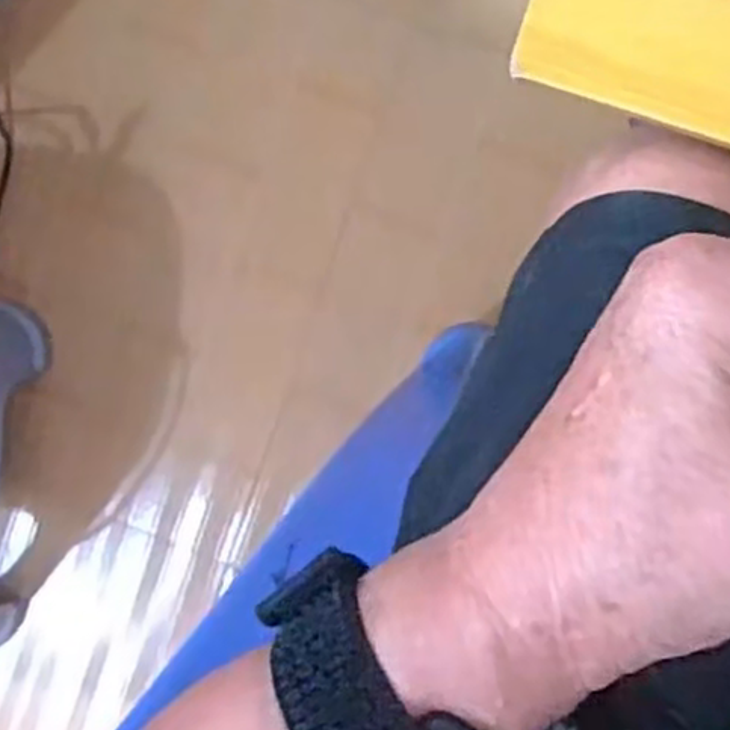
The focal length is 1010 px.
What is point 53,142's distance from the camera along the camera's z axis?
0.93 meters

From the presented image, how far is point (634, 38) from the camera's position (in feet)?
1.09

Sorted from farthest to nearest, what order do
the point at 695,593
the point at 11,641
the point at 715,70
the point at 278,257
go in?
the point at 11,641, the point at 278,257, the point at 715,70, the point at 695,593

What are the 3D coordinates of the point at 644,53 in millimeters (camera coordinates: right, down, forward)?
(98, -109, 335)

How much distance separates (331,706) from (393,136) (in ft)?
2.36

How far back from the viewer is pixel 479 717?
207 mm

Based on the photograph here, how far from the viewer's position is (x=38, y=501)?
3.312 feet

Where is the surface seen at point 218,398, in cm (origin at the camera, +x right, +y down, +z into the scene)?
(-12.9, 2.5, 93.4)

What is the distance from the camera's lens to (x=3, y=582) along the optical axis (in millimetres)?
986

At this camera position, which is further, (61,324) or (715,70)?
(61,324)

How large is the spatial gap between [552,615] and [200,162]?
78.0 centimetres

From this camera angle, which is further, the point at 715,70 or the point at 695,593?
the point at 715,70

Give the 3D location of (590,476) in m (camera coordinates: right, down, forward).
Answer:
(0.045, 0.021, 0.201)

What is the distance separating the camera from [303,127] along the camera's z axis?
0.90 m

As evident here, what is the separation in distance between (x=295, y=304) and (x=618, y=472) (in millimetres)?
725

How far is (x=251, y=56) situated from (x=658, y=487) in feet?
2.57

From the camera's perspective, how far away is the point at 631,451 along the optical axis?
0.647 ft

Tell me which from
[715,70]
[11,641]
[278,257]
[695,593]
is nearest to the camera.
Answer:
[695,593]

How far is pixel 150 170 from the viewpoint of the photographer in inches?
36.52

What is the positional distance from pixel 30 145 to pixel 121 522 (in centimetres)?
35.3

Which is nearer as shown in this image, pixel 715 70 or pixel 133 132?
pixel 715 70

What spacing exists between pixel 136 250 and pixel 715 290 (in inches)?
31.40

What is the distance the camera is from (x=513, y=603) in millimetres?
205
